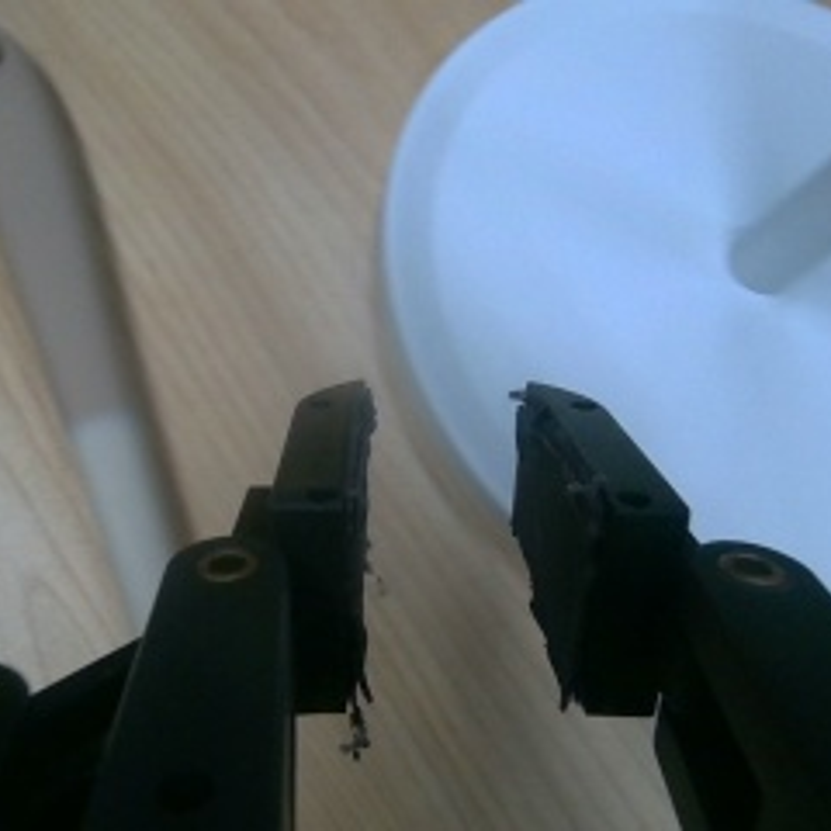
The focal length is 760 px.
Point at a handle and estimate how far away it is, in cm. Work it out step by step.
Pixel: (60, 327)
Edge pixels: (32, 334), (124, 304)
Span in the image = √((124 − 32)² + (334 − 304)²) = 97 px
Actual span ≈ 2.3 cm
Depth = focal length × actual span ÷ span in the image = 760 × 2.3 ÷ 97 = 18.0 cm
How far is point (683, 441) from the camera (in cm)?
18.6
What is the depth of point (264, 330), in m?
0.191
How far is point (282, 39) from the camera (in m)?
0.223
